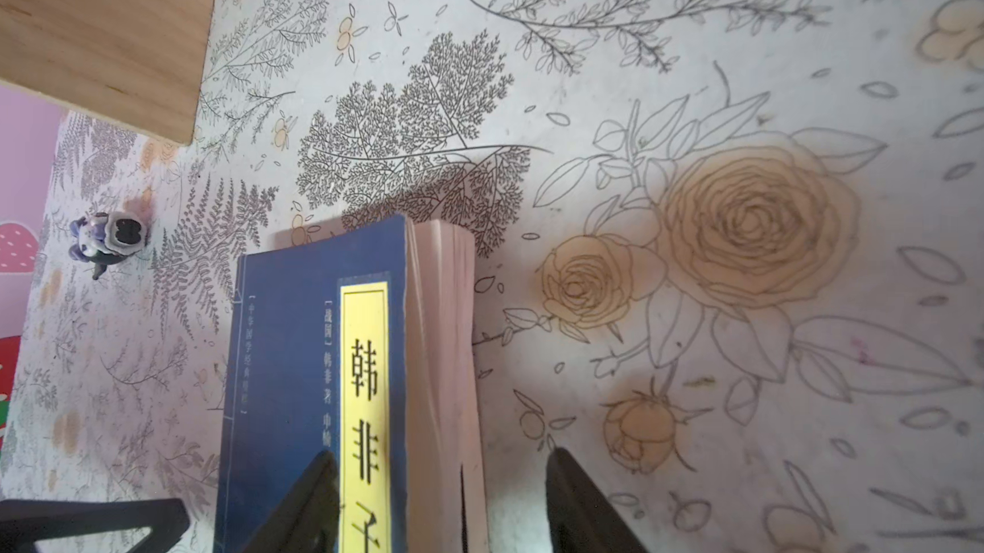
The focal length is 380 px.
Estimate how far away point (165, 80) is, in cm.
26.6
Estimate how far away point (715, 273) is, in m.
0.10
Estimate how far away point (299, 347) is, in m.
0.14
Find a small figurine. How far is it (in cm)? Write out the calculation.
Pixel: (108, 234)
Opposite edges: (73, 258), (134, 216)
Size in the image = √((134 − 73)² + (258 − 216)²) = 74 px
Physical size ≈ 5.7 cm
Depth = focal length × physical size ÷ size in the image = 380 × 5.7 ÷ 74 = 29.3 cm
